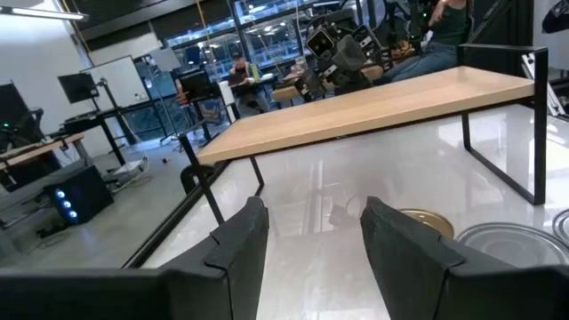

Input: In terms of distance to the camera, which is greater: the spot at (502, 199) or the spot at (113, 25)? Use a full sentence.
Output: Of the two, the spot at (502, 199) and the spot at (113, 25), the farther is the spot at (113, 25).
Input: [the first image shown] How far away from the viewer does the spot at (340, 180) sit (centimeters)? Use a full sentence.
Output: The spot at (340, 180) lies at roughly 49.4 centimeters from the camera.
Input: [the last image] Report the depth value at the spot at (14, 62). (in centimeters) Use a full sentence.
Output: The camera is separated from the spot at (14, 62) by 299.4 centimeters.
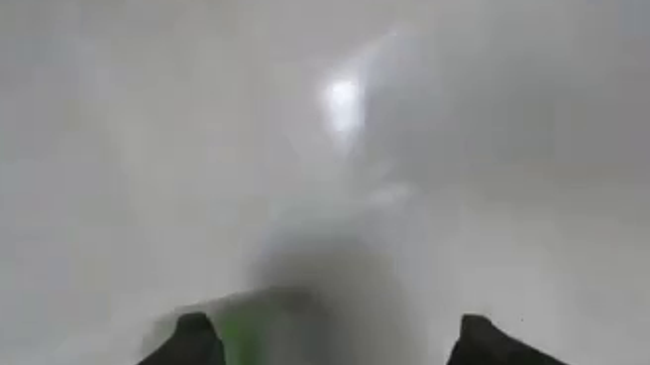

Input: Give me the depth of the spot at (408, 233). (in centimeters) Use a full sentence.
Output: From where the picture was taken, the spot at (408, 233) is about 19.8 centimeters away.
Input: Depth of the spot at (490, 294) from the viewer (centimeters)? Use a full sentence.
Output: The camera sees the spot at (490, 294) at a depth of 19.5 centimeters.
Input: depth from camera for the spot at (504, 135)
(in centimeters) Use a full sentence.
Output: The distance from the camera to the spot at (504, 135) comes out to 18.5 centimeters.
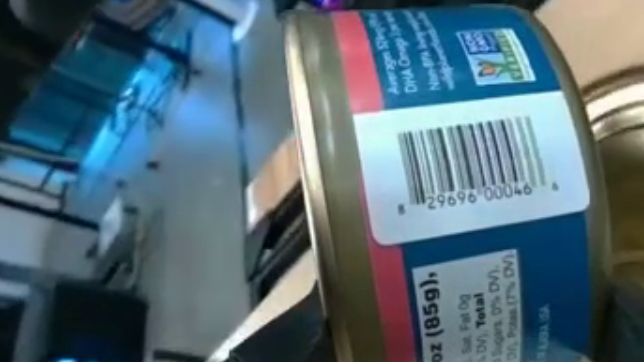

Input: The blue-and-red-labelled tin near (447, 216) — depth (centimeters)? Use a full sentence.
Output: The camera depth at the blue-and-red-labelled tin near (447, 216) is 7.6 centimeters.
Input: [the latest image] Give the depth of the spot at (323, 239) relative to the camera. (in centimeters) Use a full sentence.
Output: The range from the camera to the spot at (323, 239) is 7.7 centimeters.
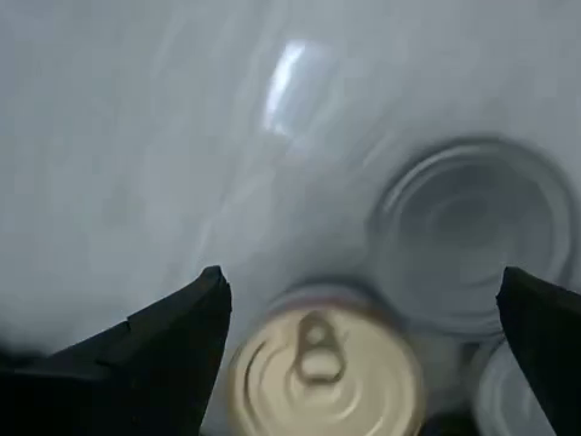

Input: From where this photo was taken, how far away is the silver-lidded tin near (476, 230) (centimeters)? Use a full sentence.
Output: The distance between the lens and the silver-lidded tin near (476, 230) is 15.4 centimeters.
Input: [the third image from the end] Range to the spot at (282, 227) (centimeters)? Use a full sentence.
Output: Looking through the camera, the spot at (282, 227) is about 21.0 centimeters away.
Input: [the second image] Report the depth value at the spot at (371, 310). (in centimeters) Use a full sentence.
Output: The depth of the spot at (371, 310) is 20.7 centimeters.
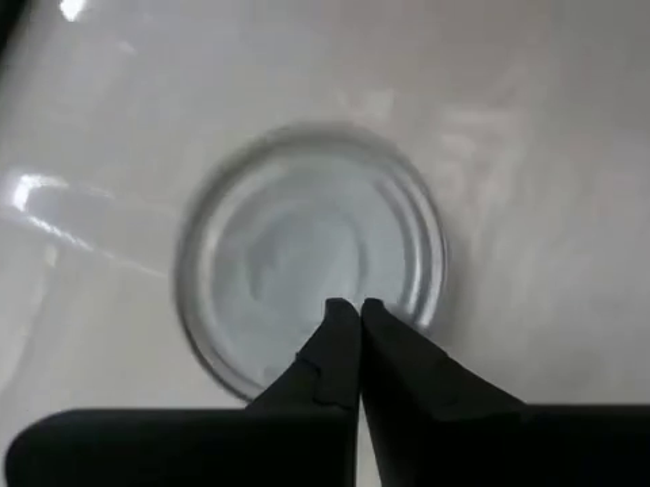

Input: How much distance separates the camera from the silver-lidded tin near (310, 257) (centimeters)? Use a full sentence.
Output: In camera coordinates, the silver-lidded tin near (310, 257) has a depth of 16.8 centimeters.
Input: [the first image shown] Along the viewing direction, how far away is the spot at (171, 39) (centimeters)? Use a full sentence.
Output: Measured from the camera, the spot at (171, 39) is 337.4 centimeters away.
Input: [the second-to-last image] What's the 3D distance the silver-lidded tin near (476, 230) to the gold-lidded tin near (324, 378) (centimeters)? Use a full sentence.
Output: Measured point to point, the silver-lidded tin near (476, 230) and the gold-lidded tin near (324, 378) are 8.9 centimeters apart.
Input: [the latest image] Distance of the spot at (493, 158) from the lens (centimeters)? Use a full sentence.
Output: The spot at (493, 158) is at a depth of 15.5 centimeters.
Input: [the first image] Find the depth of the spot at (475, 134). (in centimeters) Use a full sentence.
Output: The spot at (475, 134) lies at roughly 51.4 centimeters from the camera.
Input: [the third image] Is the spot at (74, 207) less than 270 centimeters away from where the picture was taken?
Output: no
